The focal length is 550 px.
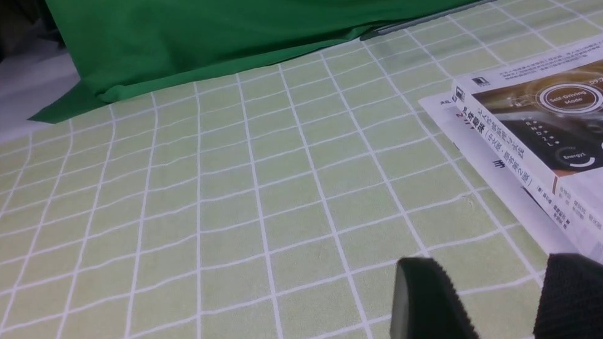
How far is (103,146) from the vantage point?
1.860 feet

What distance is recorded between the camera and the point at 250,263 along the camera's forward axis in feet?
1.20

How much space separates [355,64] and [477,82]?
0.18 metres

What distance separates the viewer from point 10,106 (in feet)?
2.38

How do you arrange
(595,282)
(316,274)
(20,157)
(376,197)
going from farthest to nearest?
(20,157), (376,197), (316,274), (595,282)

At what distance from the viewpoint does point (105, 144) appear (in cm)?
56.8

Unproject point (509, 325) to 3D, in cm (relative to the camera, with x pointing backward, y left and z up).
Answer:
(-27.7, -10.1, -7.6)

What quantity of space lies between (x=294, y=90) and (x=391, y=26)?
0.493 feet

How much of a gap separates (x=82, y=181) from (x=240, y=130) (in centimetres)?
15.5

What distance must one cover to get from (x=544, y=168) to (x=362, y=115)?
200 mm

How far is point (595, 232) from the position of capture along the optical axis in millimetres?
276

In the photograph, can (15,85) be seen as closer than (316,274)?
No

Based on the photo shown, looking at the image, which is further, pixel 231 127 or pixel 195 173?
pixel 231 127

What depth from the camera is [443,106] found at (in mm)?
467

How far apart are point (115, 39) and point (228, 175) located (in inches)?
10.94

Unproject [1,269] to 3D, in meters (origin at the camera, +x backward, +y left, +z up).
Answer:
(-0.423, 0.230, -0.077)

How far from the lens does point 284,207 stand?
1.337 ft

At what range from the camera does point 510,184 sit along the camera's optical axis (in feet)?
1.18

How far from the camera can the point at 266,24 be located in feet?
2.11

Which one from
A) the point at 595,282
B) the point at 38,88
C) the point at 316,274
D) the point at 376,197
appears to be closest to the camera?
the point at 595,282

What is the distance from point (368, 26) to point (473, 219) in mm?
363

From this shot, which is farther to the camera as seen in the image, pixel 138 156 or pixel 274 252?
pixel 138 156

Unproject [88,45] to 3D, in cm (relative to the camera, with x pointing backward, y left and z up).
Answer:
(-64.1, 24.9, 14.5)
